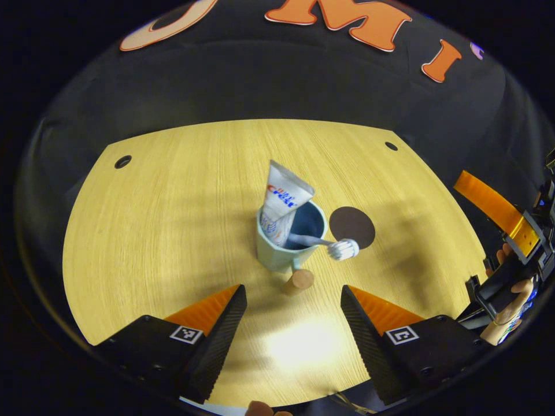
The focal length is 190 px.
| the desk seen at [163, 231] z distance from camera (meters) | 0.279 |
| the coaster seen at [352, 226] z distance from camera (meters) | 0.324 |
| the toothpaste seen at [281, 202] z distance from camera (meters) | 0.156 |
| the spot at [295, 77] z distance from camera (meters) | 0.386 |
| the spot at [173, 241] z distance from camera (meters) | 0.271 |
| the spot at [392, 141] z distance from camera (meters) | 0.607 |
